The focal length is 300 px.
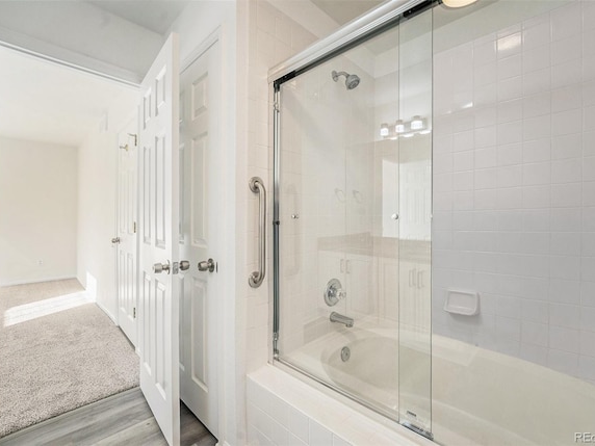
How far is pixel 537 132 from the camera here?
160 cm

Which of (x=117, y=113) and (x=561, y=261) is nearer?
(x=561, y=261)

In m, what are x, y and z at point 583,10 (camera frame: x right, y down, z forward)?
(1.43, -1.06, 1.43)

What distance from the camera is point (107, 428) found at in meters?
1.70

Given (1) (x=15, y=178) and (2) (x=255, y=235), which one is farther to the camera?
(1) (x=15, y=178)

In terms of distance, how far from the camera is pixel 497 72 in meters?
1.72

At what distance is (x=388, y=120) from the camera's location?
165 cm

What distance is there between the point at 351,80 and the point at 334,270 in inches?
42.2

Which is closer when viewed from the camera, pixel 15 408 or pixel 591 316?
pixel 591 316

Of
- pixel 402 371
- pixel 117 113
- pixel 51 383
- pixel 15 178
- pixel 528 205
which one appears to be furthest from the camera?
pixel 15 178

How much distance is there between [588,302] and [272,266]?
1631 mm

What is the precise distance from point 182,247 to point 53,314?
9.29 feet

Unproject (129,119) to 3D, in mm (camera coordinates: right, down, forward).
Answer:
(-1544, -961, 2813)

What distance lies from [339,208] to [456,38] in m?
1.33

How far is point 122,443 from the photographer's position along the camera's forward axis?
1.59 meters

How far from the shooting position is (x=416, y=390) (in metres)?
1.24

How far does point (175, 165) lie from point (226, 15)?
31.5 inches

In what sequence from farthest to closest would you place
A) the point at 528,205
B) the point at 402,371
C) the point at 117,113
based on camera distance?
the point at 117,113, the point at 528,205, the point at 402,371

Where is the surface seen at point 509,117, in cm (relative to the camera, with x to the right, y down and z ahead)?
(123, -61, 168)

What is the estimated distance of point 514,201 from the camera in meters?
1.68

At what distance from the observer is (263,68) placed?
1528 millimetres

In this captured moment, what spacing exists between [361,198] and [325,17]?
1174 millimetres

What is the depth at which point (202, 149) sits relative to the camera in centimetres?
172
